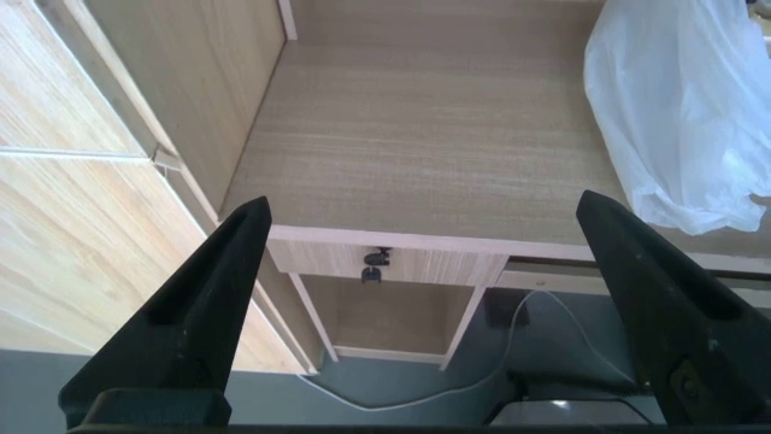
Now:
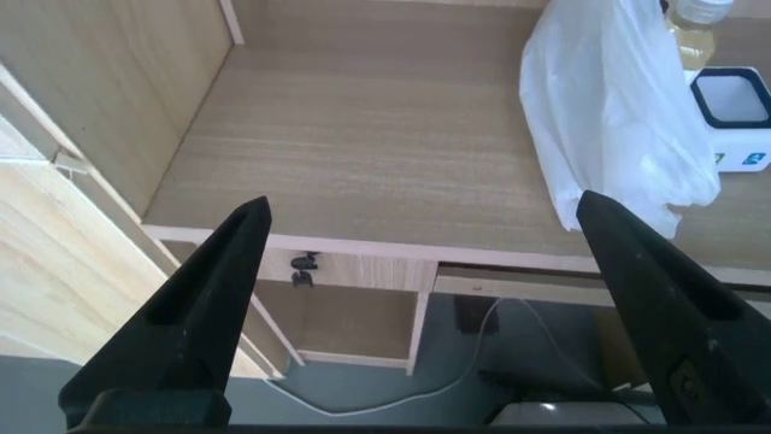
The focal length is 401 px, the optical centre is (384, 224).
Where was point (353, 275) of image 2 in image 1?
[418, 271]
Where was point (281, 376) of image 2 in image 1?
[315, 372]
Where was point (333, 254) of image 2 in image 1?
[402, 250]
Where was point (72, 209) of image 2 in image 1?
[158, 206]
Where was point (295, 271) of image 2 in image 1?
[367, 267]
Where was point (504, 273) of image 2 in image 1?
[568, 267]
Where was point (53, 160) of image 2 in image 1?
[153, 158]
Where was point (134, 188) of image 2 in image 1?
[212, 185]
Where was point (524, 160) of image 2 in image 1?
[592, 155]
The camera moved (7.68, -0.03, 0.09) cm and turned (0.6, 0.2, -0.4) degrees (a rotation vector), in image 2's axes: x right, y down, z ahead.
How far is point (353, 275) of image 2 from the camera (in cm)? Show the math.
Match in image 1: (418, 271)
Lens distortion: small
Corrected for the turn = (418, 271) rotated by (-0.6, -0.2, 0.4) degrees = (416, 275)
Disparity in x = 416 − 353 = 63 px
Pixels from centre = 416 − 384 = 32 px
Depth = (focal length × move right − pixels from centre × move ahead) ÷ disparity = (401 × 7.68 − 32 × 0.09) ÷ 63 = (3079.68 − 2.88) ÷ 63 = 3076.8 ÷ 63 = 48.8 cm
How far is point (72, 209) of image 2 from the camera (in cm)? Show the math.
Match in image 1: (158, 206)
Lens distortion: small
Corrected for the turn = (158, 206) rotated by (-0.6, -0.2, 0.4) degrees = (156, 209)
Disparity in x = 156 − 72 = 84 px
Pixels from centre = 156 − 384 = -228 px
Depth = (focal length × move right − pixels from centre × move ahead) ÷ disparity = (401 × 7.68 − (-228) × 0.09) ÷ 84 = (3079.68 − (-20.52)) ÷ 84 = 3100.2 ÷ 84 = 36.9 cm
